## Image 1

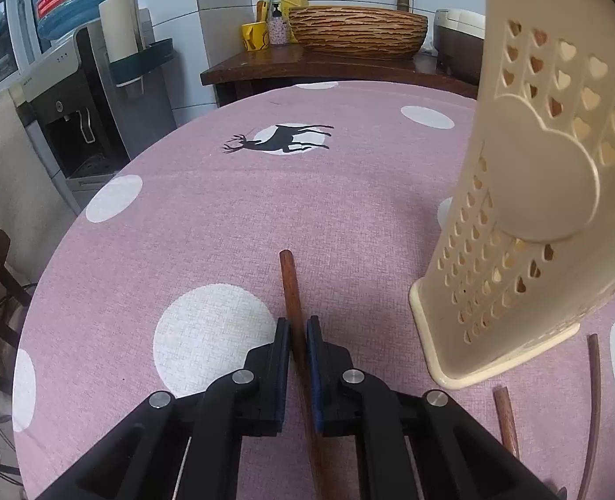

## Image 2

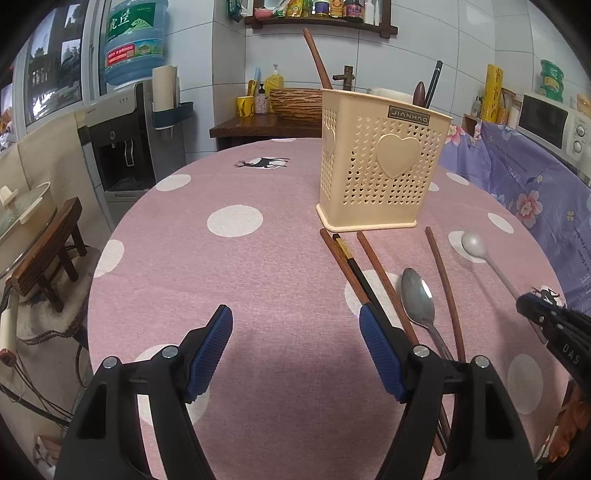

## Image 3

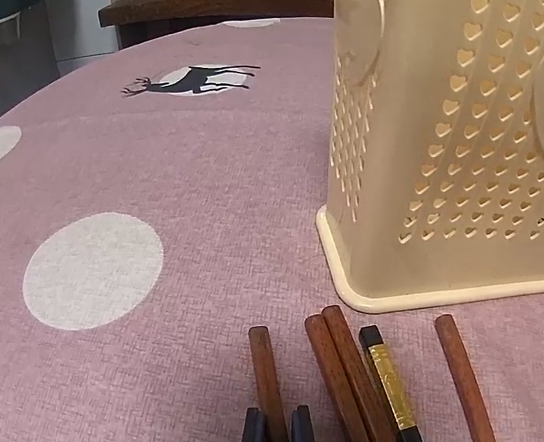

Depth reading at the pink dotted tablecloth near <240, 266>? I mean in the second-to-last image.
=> 21.4 centimeters
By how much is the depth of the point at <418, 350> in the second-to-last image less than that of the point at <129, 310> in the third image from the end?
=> 6.7 centimeters
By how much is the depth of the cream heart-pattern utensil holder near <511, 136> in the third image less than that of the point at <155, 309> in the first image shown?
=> 3.7 centimeters
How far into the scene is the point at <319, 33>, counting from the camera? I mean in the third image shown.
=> 42.5 centimeters
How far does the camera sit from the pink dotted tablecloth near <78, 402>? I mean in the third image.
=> 12.4 centimeters
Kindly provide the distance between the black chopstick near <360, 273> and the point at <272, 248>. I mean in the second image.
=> 9.3 centimeters
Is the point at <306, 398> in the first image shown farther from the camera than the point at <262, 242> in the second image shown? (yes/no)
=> No
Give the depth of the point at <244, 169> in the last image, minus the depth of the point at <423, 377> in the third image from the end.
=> 11.3 centimeters
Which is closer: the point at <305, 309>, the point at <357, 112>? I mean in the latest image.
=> The point at <357, 112>
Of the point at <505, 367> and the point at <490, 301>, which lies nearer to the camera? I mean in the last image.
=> The point at <505, 367>
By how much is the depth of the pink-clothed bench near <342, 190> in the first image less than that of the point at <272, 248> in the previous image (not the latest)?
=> 4.0 centimeters
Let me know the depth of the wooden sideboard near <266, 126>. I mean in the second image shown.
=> 74.7 centimeters
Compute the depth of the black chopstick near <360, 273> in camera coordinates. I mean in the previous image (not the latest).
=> 20.6 centimeters
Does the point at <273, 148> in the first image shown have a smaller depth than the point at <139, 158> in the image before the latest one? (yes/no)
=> Yes
